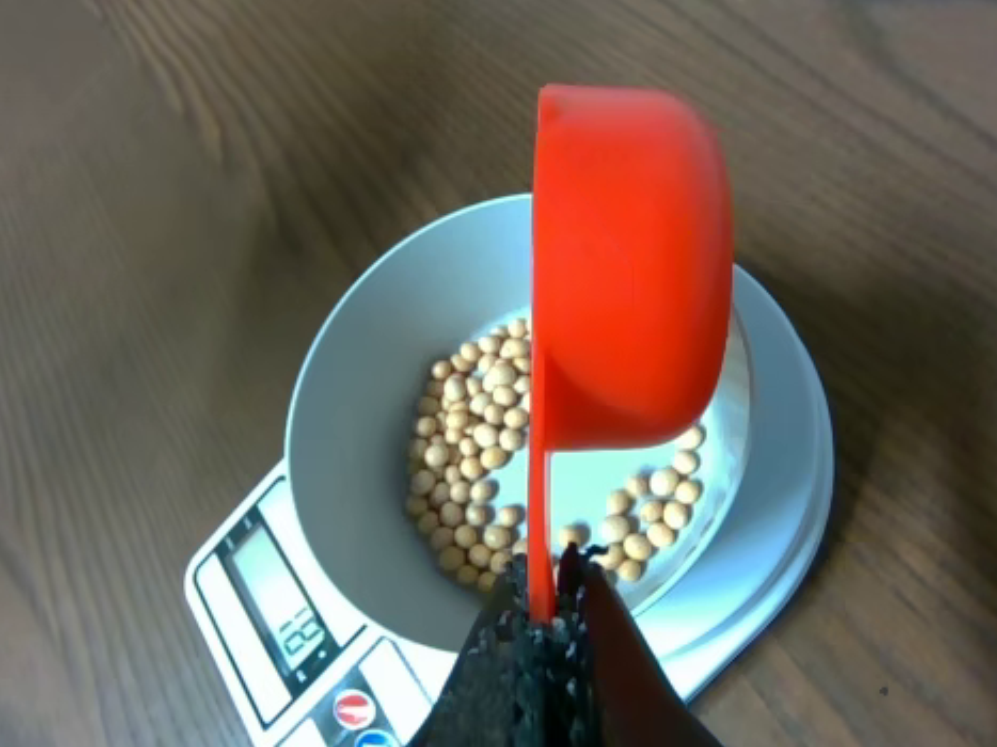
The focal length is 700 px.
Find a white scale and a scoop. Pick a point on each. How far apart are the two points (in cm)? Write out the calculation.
White scale: at (331, 681), depth ≈ 22.4 cm
Scoop: at (630, 176), depth ≈ 10.6 cm
Difference across the image ≈ 15.3 cm
Depth difference = 22.4 - 10.6 = 11.8 cm
Distance = √(difference across the image² + depth difference²) = √(15.3² + 11.8²) = 19.3 cm
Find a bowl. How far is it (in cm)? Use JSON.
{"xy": [440, 291], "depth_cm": 20.9}
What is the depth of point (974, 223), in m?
0.236
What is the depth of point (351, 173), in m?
0.343
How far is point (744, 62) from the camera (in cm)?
29.5
